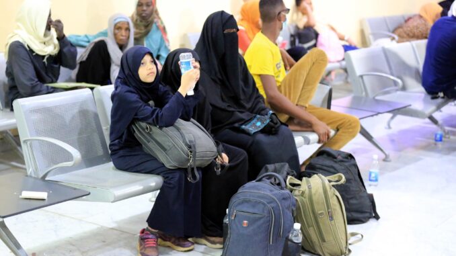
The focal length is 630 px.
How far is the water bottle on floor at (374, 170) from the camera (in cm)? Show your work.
Edge pixels: (373, 154), (373, 185)
Physical size ~ 21.1 cm
Size in pixels = 185 - 154 = 31 px
Depth = focal length * physical size / size in pixels = 630 * 21.1 / 31 = 428.8 cm
